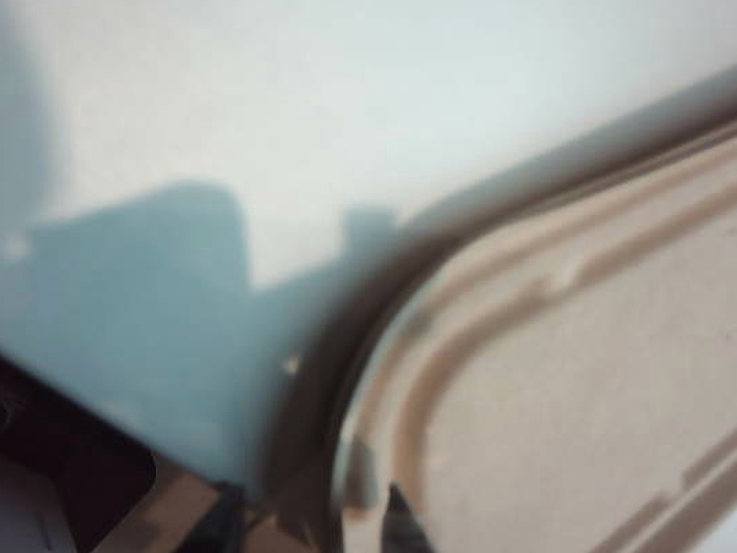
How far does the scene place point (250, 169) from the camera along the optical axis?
0.090 m

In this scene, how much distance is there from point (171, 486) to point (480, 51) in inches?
3.44

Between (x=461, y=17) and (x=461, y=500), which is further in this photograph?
(x=461, y=500)

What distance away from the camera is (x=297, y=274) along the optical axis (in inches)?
3.97

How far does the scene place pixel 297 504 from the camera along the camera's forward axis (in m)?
0.117

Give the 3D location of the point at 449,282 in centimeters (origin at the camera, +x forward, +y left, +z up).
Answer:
(10.8, -1.4, -0.1)

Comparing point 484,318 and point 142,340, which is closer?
point 142,340

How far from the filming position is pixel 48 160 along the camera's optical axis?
77mm

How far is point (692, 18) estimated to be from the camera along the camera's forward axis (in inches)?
4.91

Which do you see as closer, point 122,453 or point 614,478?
point 122,453

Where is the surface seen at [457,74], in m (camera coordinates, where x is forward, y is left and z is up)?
(0.102, -0.015, 0.033)

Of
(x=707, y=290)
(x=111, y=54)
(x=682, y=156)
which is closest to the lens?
(x=111, y=54)

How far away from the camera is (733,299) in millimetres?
163

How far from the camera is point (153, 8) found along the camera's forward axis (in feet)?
0.251

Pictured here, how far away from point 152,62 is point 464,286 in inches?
2.43

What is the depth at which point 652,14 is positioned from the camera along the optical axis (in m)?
0.119

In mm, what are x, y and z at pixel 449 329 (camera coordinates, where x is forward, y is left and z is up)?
(113, -15, -10)

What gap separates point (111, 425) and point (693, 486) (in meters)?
0.172

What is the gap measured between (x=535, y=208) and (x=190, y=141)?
0.063m

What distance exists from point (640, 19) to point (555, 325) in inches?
2.43

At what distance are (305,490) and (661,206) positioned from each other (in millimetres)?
92

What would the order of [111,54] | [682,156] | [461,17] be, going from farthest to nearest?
[682,156] > [461,17] > [111,54]

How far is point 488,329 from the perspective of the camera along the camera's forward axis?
0.119 metres
